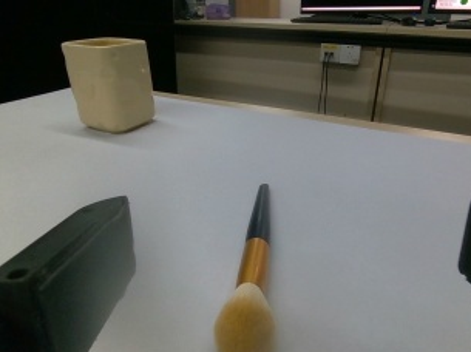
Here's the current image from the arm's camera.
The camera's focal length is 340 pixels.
From the image, the width of the cup is estimated at 95 mm.
Depth comparison of the makeup brush and the gold ferrule: the farther is the gold ferrule.
The picture puts the cup at a depth of 394 mm.
The gold ferrule near (252, 274) and the cup near (107, 60) sit about 334 mm from each other.
